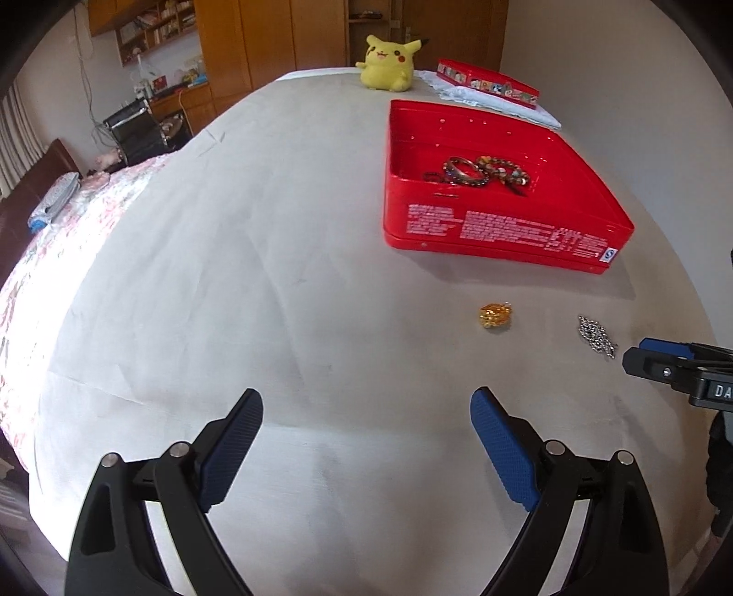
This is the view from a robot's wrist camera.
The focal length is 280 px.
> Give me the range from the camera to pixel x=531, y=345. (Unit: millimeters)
Close to 180 mm.
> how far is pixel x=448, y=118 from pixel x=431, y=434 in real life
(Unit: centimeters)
Around 37.8 cm.
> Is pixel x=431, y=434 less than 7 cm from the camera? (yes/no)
no
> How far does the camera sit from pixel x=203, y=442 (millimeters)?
Approximately 69 mm.
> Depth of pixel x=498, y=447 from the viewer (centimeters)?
Approximately 8.0 cm.
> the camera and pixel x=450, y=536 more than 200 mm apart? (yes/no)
no
